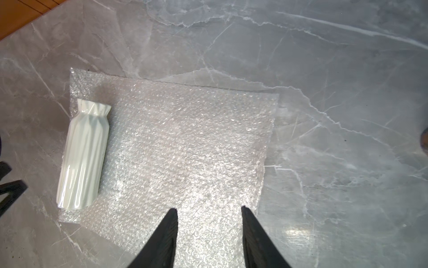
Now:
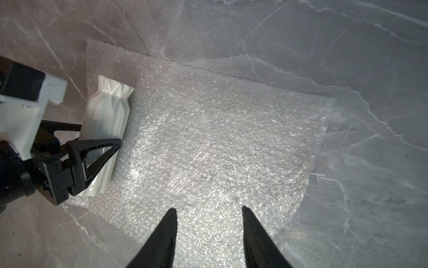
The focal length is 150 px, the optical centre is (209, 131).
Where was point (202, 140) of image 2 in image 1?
[174, 145]
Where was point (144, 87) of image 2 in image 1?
[124, 105]
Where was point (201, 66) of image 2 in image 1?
[169, 81]
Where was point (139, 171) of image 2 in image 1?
[123, 182]
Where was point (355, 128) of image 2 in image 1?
[301, 120]
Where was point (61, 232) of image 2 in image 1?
[56, 250]
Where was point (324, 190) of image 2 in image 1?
[282, 179]
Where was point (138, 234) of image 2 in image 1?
[126, 242]
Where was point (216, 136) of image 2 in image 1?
[185, 140]
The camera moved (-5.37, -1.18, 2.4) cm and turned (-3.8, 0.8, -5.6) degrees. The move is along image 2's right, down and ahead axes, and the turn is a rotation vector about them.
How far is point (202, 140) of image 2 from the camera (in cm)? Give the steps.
Match in image 1: (174, 145)
Lens distortion: small
Without the rotation = (174, 145) rotated by (3.8, -0.8, 5.6) degrees = (171, 131)
Disparity in x = 171 - 202 = -31 px
Pixels from centre = 171 - 209 = -38 px
Depth = (focal length * move right - pixels from centre * move ahead) / disparity = (150 * (-5.37) - (-38) * 2.4) / (-31) = (-805.5 - (-91.2)) / (-31) = -714.3 / (-31) = 23.0 cm
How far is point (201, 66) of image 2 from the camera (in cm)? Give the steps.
Match in image 1: (169, 81)
Lens distortion: small, but non-square pixels can throw off triangulation
Estimated depth ~ 24.0 cm
